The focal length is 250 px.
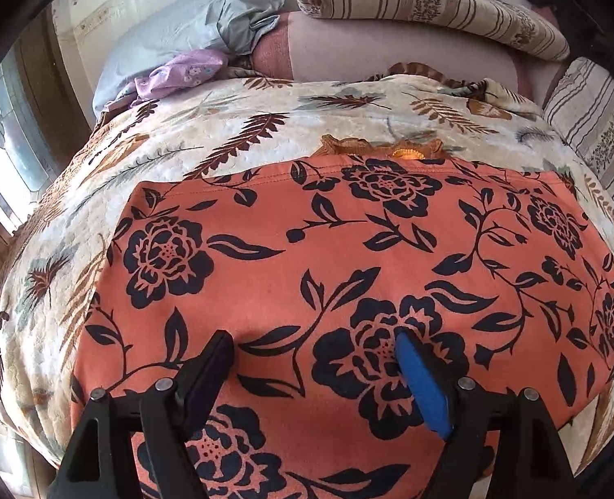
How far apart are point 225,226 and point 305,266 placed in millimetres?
64

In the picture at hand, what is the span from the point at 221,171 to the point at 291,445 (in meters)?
0.253

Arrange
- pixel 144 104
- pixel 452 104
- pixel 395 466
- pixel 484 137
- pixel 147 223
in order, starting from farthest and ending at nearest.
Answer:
pixel 144 104, pixel 452 104, pixel 484 137, pixel 147 223, pixel 395 466

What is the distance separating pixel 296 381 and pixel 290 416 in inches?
0.64

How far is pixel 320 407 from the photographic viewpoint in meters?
0.089

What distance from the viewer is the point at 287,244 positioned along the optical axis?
147 mm

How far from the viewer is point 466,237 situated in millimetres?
142

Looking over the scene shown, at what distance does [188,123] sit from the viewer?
1.116ft

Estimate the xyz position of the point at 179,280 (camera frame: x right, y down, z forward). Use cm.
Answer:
(-7.7, 1.7, 13.6)

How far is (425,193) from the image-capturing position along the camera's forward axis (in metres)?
0.170

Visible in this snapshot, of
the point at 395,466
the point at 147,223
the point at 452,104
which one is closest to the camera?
the point at 395,466

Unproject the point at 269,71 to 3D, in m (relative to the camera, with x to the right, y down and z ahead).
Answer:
(-0.090, -0.420, 0.477)

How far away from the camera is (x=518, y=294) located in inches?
4.23

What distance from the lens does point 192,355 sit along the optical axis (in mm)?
108

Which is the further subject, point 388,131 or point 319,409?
point 388,131

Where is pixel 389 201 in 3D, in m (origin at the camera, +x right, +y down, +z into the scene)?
(0.057, -0.034, 0.167)

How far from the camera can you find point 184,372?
0.246 feet

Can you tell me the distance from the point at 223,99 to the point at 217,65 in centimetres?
10.8

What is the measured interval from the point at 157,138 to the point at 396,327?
17.09 inches

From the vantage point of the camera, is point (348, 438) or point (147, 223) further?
point (147, 223)

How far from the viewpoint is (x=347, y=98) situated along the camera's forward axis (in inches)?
14.62

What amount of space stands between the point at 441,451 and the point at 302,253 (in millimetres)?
125

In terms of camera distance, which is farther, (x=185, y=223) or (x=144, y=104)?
(x=144, y=104)
